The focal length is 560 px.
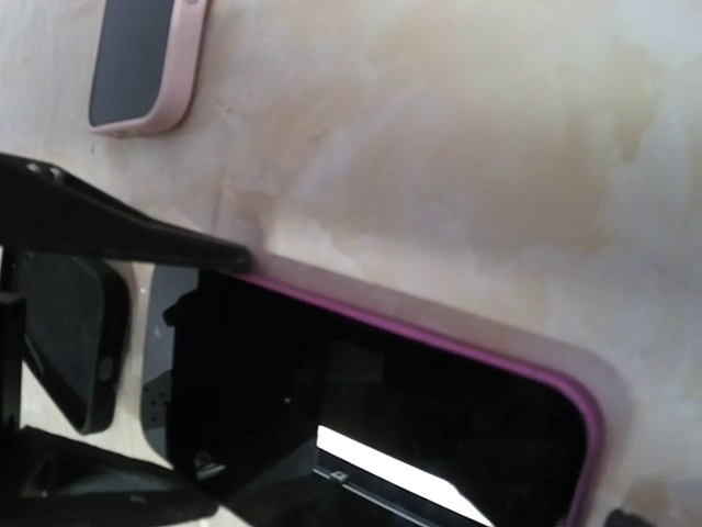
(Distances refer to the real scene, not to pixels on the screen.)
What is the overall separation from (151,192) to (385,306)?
11.8 centimetres

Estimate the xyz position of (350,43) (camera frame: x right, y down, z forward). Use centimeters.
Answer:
(0.1, -5.9, 14.3)

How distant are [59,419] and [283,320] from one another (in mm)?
188

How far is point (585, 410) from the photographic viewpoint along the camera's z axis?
98 mm

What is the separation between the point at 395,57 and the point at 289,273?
65 millimetres

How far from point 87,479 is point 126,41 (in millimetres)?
161

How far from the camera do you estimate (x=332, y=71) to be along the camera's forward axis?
5.80 inches

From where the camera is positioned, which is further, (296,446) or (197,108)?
(197,108)

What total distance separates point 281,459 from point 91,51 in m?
0.225

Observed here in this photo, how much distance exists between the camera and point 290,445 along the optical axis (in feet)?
0.482

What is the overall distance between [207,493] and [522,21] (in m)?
0.162

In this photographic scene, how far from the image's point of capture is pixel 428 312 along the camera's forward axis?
0.125 metres

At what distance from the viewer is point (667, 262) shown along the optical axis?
0.092 metres

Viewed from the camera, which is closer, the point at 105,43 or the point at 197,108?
the point at 197,108

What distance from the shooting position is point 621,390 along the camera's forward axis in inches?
3.79

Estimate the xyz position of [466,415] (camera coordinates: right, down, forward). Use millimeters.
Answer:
(25, 31, 113)

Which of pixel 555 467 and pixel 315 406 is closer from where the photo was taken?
pixel 555 467

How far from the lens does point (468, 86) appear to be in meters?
0.120

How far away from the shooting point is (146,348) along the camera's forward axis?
20.4 centimetres

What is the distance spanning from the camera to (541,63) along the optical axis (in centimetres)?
10.8

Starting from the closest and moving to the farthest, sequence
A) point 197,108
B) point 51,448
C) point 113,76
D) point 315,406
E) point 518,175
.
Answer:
point 518,175, point 315,406, point 51,448, point 197,108, point 113,76

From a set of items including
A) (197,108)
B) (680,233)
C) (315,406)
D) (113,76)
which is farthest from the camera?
(113,76)

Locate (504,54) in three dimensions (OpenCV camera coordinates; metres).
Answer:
(0.034, -0.045, 0.114)
